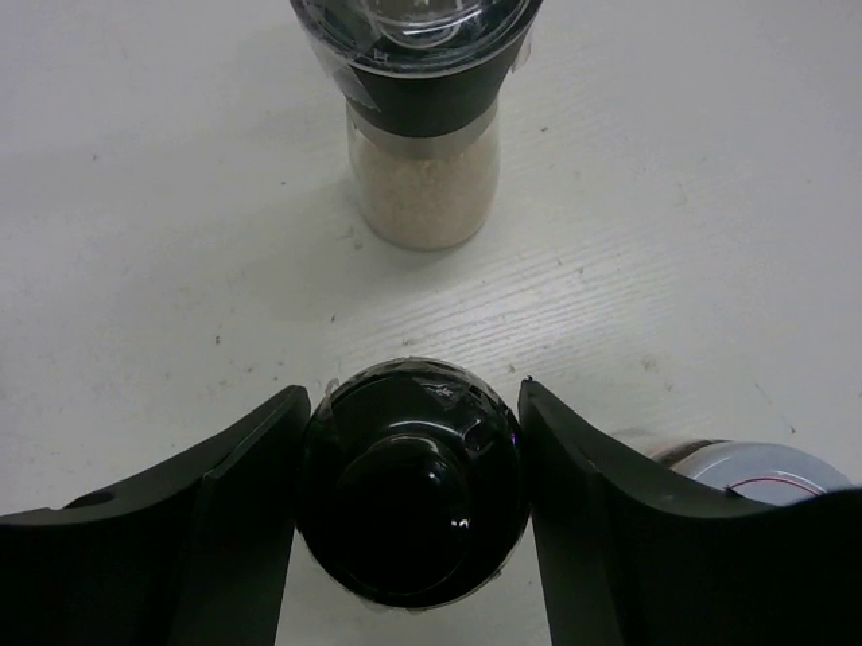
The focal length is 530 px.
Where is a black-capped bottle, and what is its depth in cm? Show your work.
Location: (411, 498)
Edges: (412, 358), (412, 608)
Span in pixels = 608 - 358 = 250 px
True span ≈ 5.1 cm
Distance = focal length × true span / span in pixels = 530 × 5.1 / 250 = 10.8 cm
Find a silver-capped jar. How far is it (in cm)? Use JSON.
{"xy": [775, 474], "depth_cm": 13.5}
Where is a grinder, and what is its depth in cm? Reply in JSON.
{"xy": [420, 162], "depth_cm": 17.0}
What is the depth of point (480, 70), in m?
0.123
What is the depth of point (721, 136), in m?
0.254
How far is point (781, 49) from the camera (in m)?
0.262
